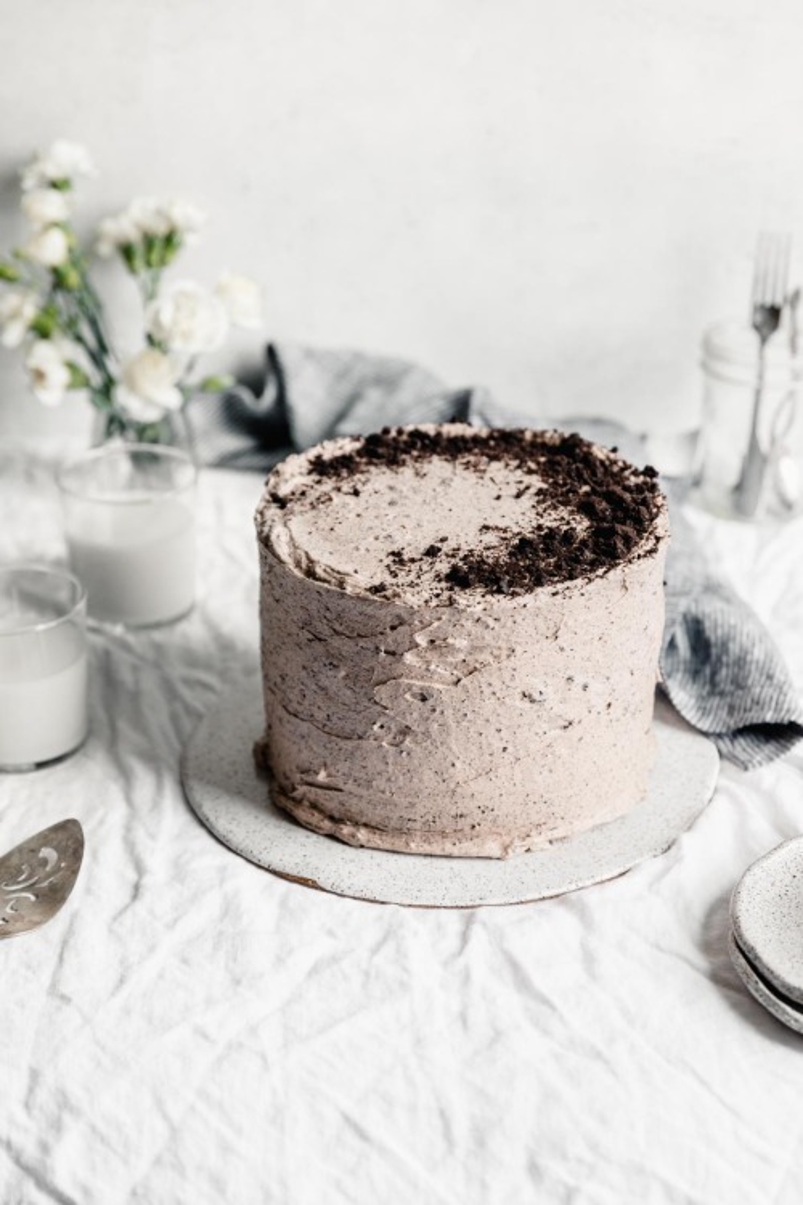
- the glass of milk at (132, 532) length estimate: 0.10 meters
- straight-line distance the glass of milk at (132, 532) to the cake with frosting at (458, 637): 0.29 meters
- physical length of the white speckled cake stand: 0.22 meters
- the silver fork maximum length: 0.16 meters
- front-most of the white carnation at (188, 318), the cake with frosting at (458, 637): The cake with frosting
